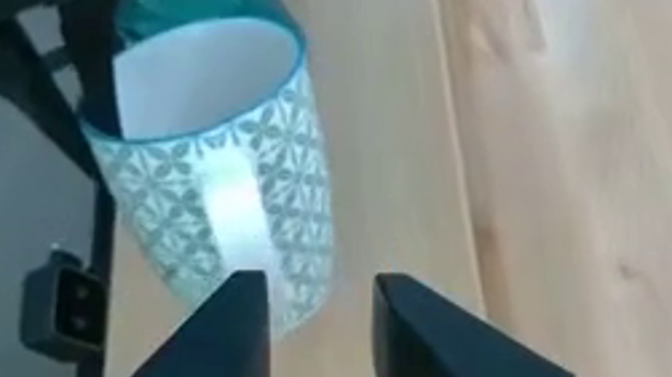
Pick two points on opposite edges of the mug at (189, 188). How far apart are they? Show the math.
Real span ≈ 7.6 cm
Edge pixels: (117, 203), (324, 161)
Span in the image = sqrt((324 - 117)^2 + (203 - 161)^2) = 211 px
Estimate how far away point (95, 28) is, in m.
0.282
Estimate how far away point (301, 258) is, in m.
0.324
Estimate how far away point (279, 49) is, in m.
0.322
